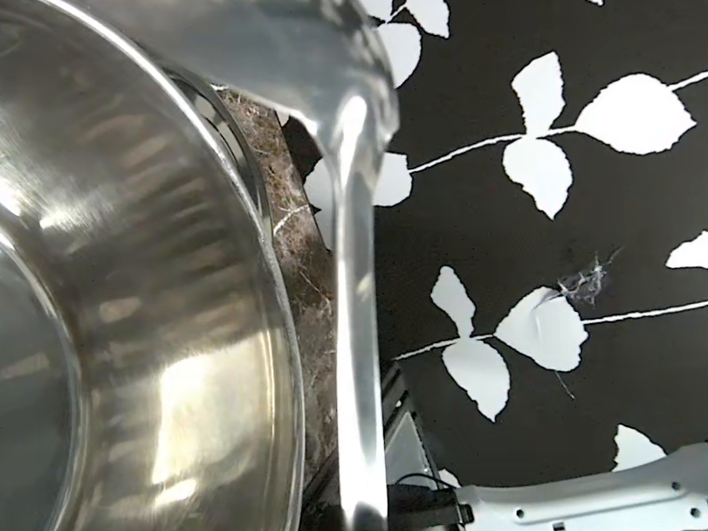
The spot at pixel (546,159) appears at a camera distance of 74.3 cm.
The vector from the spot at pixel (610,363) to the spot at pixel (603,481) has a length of 33.3 cm.
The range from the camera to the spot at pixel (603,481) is 48.5 cm.
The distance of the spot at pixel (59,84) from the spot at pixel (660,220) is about 67.3 cm.
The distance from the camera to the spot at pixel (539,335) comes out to 80.9 cm.
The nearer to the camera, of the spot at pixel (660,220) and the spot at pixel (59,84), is the spot at pixel (59,84).
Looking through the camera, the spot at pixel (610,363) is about 79.1 cm away.
